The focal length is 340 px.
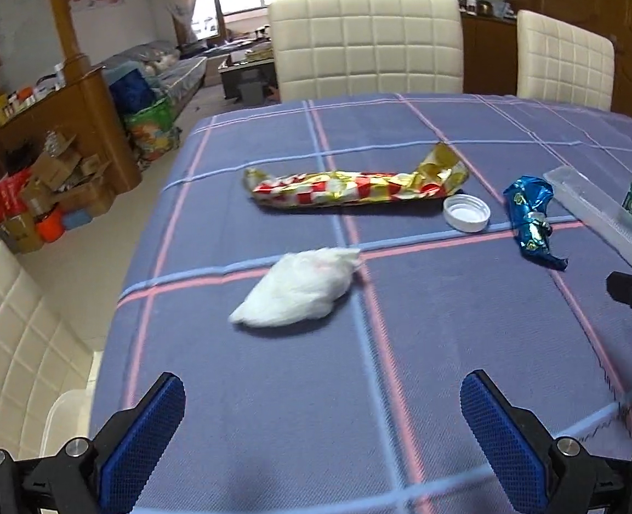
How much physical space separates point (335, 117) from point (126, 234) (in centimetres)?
161.7

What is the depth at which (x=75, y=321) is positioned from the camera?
4.080 ft

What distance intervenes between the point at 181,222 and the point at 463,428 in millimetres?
283

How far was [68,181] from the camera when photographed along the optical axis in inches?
66.63

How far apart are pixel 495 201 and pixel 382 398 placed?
0.218 m

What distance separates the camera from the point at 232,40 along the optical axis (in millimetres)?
4723

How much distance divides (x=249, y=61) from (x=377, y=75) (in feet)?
9.156

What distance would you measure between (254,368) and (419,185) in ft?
0.637

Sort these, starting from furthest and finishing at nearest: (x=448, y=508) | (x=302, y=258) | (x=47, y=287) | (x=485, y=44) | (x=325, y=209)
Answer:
(x=485, y=44), (x=47, y=287), (x=325, y=209), (x=302, y=258), (x=448, y=508)

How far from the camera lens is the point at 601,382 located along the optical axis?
0.145 metres

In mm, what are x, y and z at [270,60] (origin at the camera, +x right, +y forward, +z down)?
(-431, 2793, -1865)

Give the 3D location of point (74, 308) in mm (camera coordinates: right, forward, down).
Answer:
(-1155, 1306, 216)

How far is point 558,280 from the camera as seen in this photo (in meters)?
0.208

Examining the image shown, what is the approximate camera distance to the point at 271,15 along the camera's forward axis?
0.523m

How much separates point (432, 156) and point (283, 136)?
0.721ft

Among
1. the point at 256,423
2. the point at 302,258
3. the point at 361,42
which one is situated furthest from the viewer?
the point at 361,42

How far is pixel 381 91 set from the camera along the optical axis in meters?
0.638

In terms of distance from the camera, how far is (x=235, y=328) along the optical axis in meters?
0.208

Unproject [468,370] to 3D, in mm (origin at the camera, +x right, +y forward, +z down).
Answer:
(87, 170, 63)

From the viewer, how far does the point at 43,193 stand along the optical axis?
5.300 feet

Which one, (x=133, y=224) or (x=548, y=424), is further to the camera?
(x=133, y=224)

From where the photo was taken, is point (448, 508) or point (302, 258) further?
point (302, 258)

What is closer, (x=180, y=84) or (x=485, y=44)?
(x=485, y=44)
